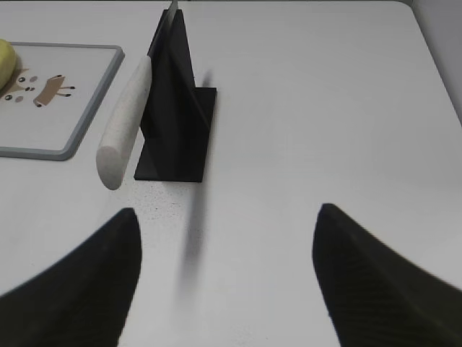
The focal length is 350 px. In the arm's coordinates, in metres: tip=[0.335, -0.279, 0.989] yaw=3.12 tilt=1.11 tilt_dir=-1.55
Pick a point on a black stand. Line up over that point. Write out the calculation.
Black stand: at (178, 111)
Where the gripper would land: below the picture
Error right in the picture: about -0.065 m
Error up in the picture: about 0.236 m
Picture right, in the arm's axes = (cos(yaw), sin(yaw)) = (cos(3.12), sin(3.12)) = (-1.000, 0.022)
Picture up, in the arm's axes = (-sin(yaw), cos(yaw)) = (-0.022, -1.000)
Move = error right * picture right + error up * picture up = -0.065 * (-1.000, 0.022) + 0.236 * (-0.022, -1.000) = (0.060, -0.237) m
Target = tip + move = (0.335, -0.279) + (0.060, -0.237) = (0.395, -0.516) m
Length of the move = sqrt(0.060^2 + (-0.237)^2) = 0.244 m
Lined up to begin with (within 0.02 m)? 0.244 >= 0.02, so no
